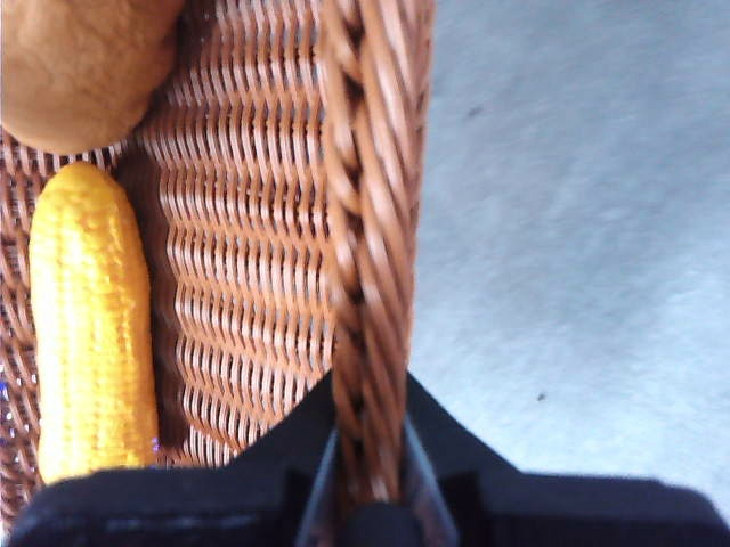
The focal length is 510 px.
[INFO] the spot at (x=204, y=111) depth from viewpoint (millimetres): 176
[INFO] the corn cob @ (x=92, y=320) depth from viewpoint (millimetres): 184
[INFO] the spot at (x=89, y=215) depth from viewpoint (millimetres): 184
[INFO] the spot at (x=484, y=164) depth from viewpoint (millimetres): 285
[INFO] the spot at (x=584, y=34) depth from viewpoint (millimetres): 261
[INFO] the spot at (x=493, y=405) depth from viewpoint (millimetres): 308
